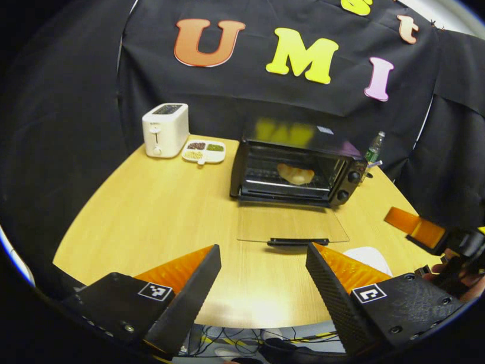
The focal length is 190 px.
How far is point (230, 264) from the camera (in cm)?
31.0
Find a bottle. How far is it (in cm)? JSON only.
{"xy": [374, 147], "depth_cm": 71.7}
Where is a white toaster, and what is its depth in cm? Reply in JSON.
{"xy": [165, 129], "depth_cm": 48.7}
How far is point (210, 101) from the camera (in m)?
0.75
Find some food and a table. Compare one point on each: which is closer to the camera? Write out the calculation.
Food: at (295, 173), depth ≈ 47.5 cm
Table: at (159, 217), depth ≈ 35.5 cm
Comparison: 35.5 < 47.5
Closer: table
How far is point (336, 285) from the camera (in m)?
0.08
